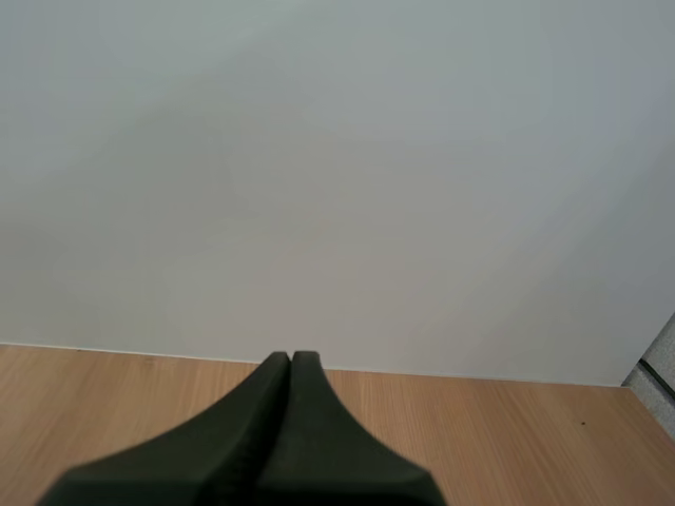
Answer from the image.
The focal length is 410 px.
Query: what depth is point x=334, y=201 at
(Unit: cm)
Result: approx. 33.7 centimeters
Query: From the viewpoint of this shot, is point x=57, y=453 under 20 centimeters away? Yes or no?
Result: no
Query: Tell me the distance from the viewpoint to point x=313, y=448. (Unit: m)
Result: approx. 0.062 meters
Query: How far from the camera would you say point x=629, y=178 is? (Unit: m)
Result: approx. 0.344 meters
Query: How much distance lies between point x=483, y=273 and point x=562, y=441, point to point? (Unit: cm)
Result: approx. 19.1 centimeters
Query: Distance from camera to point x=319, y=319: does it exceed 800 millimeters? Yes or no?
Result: no
